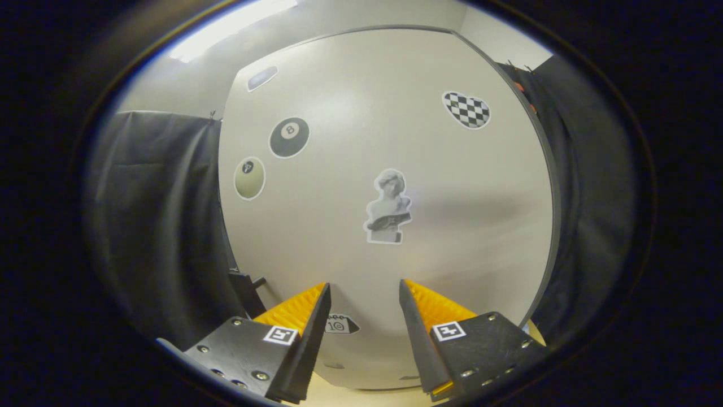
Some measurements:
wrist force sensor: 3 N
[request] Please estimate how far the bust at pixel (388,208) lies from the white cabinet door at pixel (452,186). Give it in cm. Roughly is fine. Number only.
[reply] 5
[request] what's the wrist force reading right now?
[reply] 3 N
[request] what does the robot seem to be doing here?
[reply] Reaching toward a pale panel
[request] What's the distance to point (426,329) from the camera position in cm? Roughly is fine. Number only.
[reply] 7
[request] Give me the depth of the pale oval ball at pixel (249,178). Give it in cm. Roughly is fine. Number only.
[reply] 14
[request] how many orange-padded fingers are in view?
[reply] There are two orange-padded fingers in view.
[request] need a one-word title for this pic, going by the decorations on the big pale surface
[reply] Stickers
